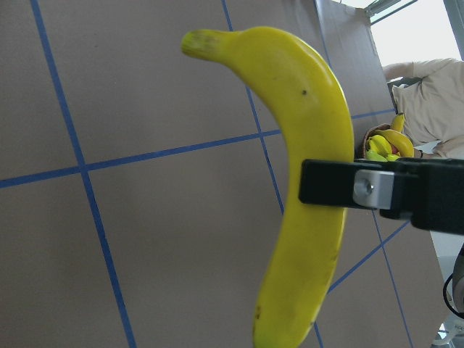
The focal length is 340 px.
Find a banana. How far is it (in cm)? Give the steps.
Location: (394, 137)
Edges: (384, 130), (413, 154)
Apparent size = sqrt((413 - 384)^2 + (154 - 130)^2) = 38 px
Actual size ≈ 11.9 cm
Depth = focal length * actual size / apparent size = 340 * 11.9 / 38 = 106.5 cm
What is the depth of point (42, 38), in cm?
47.5
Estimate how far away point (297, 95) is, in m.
0.172
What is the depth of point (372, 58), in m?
1.237
